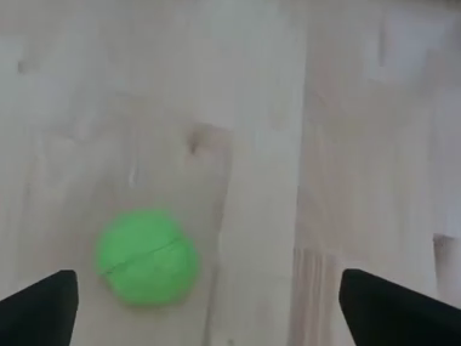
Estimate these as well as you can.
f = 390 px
The width across the ball at pixel (x=147, y=262) works out to 5 centimetres.
Looking through the camera, the ball at pixel (x=147, y=262) is about 19 centimetres away.
